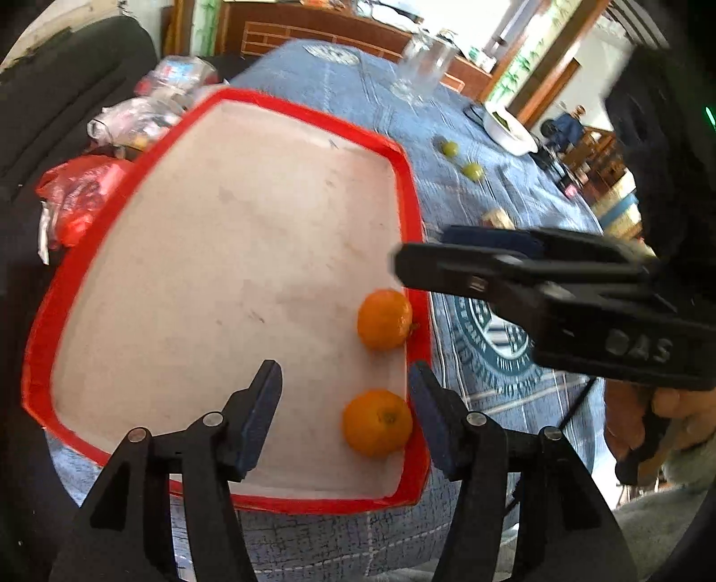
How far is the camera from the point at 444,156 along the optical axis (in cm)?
32.9

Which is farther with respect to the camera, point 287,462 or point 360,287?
point 360,287

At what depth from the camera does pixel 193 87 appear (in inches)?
22.70

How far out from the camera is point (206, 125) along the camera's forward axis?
0.612ft

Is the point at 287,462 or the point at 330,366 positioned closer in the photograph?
the point at 287,462

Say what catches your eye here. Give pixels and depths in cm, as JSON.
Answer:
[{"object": "red-rimmed tray", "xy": [405, 188], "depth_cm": 22.8}]

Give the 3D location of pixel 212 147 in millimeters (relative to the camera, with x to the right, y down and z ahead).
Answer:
(-108, -120, 186)

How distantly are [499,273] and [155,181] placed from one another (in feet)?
0.685

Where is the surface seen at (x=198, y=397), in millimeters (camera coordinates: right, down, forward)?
(-71, 50, 114)

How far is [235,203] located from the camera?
0.567ft

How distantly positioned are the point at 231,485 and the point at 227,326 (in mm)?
82

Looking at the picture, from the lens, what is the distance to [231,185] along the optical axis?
0.178 m

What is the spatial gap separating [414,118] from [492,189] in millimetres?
146

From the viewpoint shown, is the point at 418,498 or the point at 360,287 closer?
the point at 418,498

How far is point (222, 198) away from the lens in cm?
17.1

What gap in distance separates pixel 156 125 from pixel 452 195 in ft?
2.251

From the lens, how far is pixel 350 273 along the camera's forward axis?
18.3 cm

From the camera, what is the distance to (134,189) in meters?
0.130
